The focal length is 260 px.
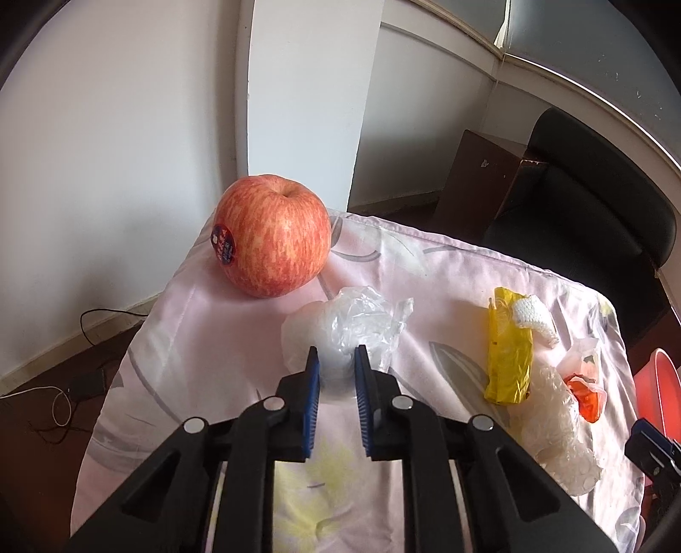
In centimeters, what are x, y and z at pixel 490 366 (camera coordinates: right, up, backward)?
(10.9, -5.6, -16.0)

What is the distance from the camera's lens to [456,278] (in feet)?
0.71

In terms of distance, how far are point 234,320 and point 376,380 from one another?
0.11 m

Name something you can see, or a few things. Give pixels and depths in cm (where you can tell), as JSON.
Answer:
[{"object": "crumpled clear plastic bag", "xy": [347, 326]}, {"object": "red apple", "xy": [273, 234], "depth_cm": 13.9}]

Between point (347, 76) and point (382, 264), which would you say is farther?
point (347, 76)

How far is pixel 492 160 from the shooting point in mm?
525

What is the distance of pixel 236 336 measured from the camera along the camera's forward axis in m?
0.16

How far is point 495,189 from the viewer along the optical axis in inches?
21.85

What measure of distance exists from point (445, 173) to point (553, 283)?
1.25m

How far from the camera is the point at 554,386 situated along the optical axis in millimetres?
119

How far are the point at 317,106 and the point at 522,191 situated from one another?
634 millimetres

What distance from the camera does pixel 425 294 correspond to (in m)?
0.20

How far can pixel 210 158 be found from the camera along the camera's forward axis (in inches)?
19.29

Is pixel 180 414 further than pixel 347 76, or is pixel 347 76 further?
pixel 347 76

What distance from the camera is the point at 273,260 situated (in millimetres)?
144

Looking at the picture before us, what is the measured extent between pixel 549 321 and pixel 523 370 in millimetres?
56

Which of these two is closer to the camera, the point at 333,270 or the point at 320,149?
the point at 333,270

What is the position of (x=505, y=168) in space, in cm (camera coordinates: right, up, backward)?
(41.5, 29.9, -50.6)
